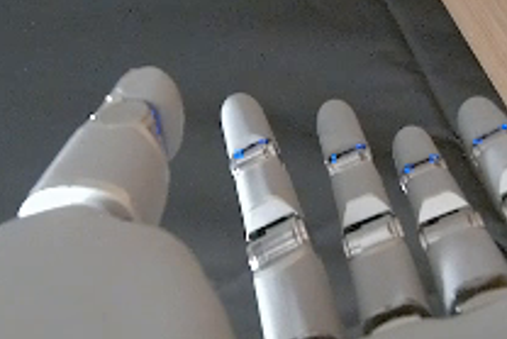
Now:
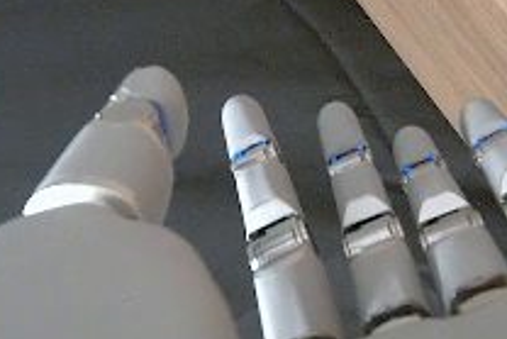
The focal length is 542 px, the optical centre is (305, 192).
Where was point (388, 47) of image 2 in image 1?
[442, 5]
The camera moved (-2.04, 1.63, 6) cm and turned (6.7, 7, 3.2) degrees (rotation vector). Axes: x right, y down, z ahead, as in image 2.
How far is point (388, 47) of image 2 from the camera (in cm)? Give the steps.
Same point in image 1: (442, 5)
Lens distortion: small, but non-square pixels can throw off triangulation
Depth ≈ 57.3 cm
